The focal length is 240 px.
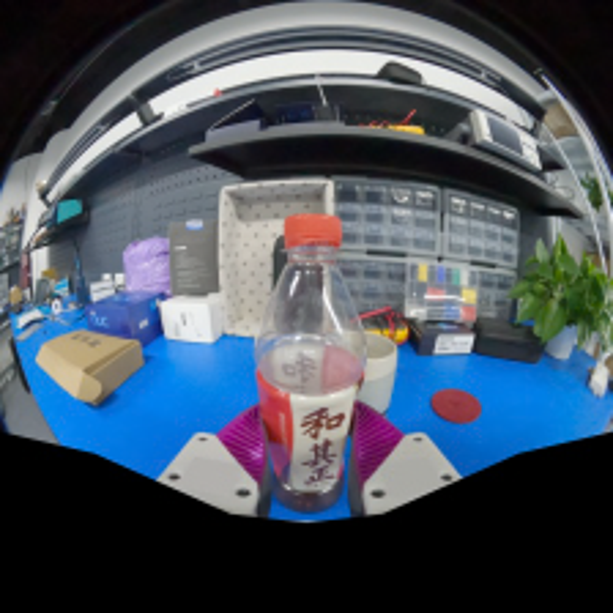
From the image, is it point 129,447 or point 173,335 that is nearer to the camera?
point 129,447

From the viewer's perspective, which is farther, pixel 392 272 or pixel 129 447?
pixel 392 272

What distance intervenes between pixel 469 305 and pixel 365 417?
1.679 feet

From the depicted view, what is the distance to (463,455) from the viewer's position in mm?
190

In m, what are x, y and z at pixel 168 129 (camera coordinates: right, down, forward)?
(-0.493, -0.617, 0.546)

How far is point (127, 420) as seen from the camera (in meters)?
0.226

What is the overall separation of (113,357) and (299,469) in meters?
0.369

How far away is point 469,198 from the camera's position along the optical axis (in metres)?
0.463

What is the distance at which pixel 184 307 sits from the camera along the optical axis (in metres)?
0.487

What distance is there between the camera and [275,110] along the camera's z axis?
0.481 metres

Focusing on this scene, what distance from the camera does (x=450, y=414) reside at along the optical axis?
0.869 ft

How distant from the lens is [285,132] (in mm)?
374

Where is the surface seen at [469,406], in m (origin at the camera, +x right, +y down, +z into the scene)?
(0.243, 0.152, 0.273)

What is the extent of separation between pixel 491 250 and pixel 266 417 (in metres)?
0.672

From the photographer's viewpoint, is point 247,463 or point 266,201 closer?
point 247,463

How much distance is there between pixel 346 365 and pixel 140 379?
1.323 ft

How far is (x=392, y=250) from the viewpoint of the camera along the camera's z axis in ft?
1.759

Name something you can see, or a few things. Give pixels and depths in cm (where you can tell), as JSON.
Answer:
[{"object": "pale cup", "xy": [379, 362], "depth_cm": 24.2}, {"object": "dark tray", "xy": [507, 340], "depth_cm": 37.6}, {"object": "purple container", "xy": [146, 266], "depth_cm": 55.8}, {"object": "blue table", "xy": [165, 398], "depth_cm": 29.6}, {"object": "clear box", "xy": [439, 291]}, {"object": "green plant", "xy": [567, 288]}]
